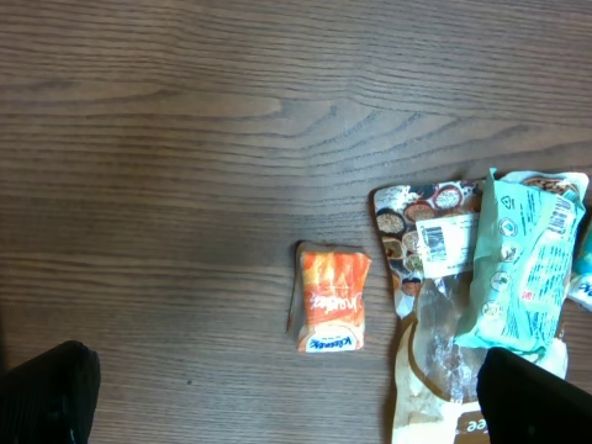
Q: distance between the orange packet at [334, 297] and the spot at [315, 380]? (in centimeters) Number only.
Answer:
8.6
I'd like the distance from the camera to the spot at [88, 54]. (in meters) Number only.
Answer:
0.269
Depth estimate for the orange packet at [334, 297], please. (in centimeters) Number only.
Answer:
27.5
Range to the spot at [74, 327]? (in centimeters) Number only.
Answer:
29.4
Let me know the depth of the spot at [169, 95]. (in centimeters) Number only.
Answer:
27.8
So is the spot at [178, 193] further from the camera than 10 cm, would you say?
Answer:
yes
